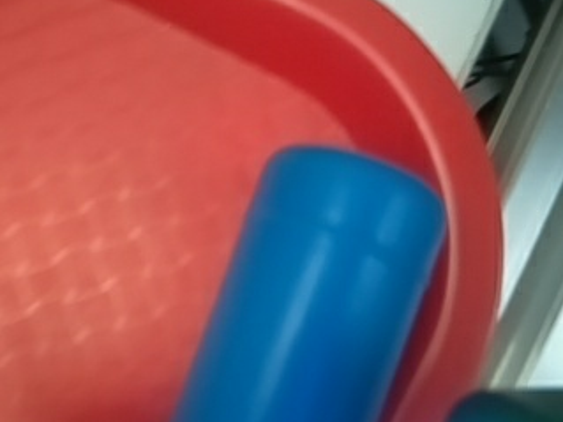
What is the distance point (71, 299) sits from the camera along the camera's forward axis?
11.2 cm

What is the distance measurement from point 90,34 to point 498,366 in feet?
0.350

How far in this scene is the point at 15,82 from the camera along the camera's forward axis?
0.119 meters

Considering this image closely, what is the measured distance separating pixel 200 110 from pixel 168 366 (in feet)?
0.172

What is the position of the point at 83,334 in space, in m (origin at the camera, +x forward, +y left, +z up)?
(0.112, 0.039, -0.024)

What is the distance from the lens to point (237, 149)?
0.397ft

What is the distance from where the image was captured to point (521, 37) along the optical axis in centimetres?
13.4

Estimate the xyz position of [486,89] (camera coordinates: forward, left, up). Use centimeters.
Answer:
(13.1, -4.4, 2.6)

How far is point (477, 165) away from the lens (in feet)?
0.362

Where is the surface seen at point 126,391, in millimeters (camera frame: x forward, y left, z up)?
(110, 30, -35)

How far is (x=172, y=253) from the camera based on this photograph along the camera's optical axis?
0.116m

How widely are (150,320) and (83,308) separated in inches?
0.54

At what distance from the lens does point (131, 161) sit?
119mm

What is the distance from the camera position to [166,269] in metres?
0.115

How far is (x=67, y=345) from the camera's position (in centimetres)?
11.1
